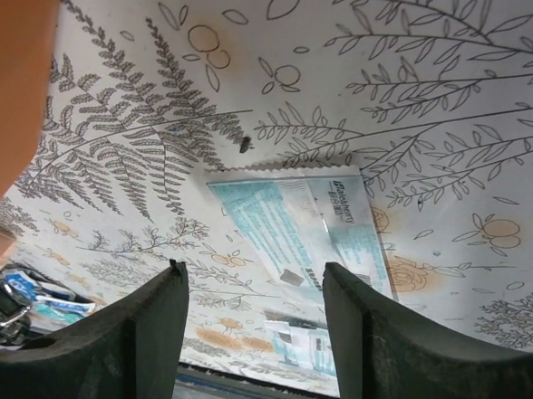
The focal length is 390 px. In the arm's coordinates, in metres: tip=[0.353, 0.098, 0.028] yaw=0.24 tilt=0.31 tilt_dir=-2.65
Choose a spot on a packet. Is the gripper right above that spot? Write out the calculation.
Packet: at (297, 210)
Where the gripper would land: (271, 225)
Error right in the picture ≈ 0.010 m
Error up in the picture ≈ 0.016 m
Picture right, in the arm's axes = (cos(yaw), sin(yaw)) = (cos(0.24), sin(0.24)) = (0.971, 0.238)
Picture up, in the arm's axes = (-sin(yaw), cos(yaw)) = (-0.238, 0.971)
Move = error right · picture right + error up · picture up = 0.010 · (0.971, 0.238) + 0.016 · (-0.238, 0.971) = (0.006, 0.018) m
New position = tip + move = (0.353, 0.098) + (0.006, 0.018) = (0.359, 0.116) m
Distance to move = √(0.006² + 0.018²) = 0.019 m
Lined up (within 0.02 m)? 0.019 < 0.02, so yes
